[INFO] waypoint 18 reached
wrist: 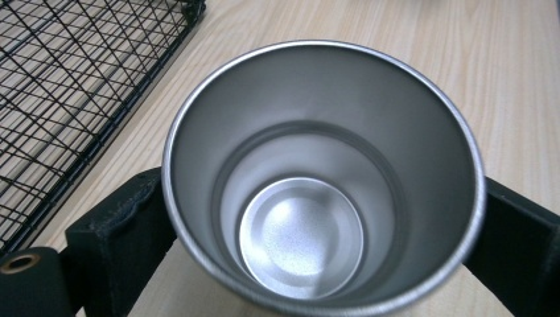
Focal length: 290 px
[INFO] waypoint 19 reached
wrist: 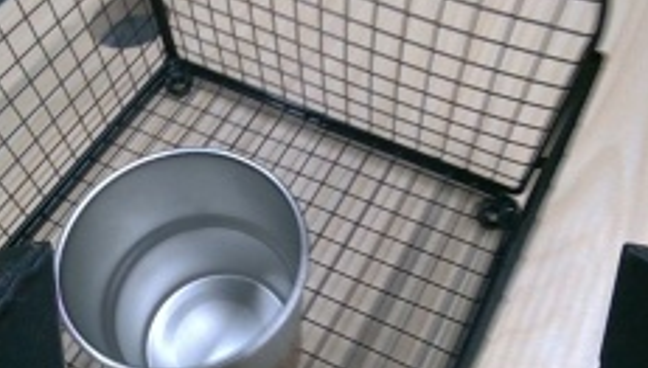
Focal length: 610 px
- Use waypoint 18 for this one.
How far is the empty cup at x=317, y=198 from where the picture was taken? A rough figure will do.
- 0.12m
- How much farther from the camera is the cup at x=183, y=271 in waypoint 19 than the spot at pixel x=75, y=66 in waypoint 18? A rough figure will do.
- 0.05m
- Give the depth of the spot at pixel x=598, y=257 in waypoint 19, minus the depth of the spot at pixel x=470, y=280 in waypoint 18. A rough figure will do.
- 0.15m
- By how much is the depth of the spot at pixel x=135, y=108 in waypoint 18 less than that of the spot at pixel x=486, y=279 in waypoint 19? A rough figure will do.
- 0.09m
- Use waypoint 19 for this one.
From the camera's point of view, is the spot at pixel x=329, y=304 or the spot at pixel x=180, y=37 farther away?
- the spot at pixel x=180, y=37
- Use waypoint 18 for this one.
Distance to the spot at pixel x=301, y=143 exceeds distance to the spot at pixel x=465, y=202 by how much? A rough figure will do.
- 0.04m
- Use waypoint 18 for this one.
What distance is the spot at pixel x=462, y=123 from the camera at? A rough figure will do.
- 0.07m
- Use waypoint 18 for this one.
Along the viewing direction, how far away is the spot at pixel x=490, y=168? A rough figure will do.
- 0.16m
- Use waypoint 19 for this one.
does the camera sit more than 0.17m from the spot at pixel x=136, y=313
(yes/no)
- yes
